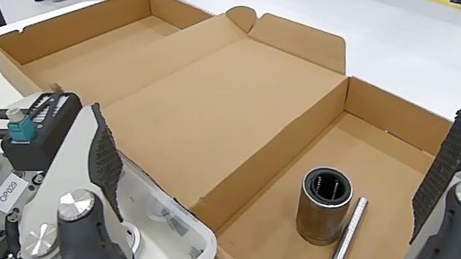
Please tell me how long the dark cylinder near (x=323, y=208) is. Tell me briefly.

8 cm or so.

To pick up the dark cylinder near (x=323, y=208), how wide is it across? Tell me briefly.

Looks like 5 cm.

Please tell me the depth of the thin metal rod near (x=342, y=249) as seen from the camera. Tell me briefly.

It's 36 cm away.

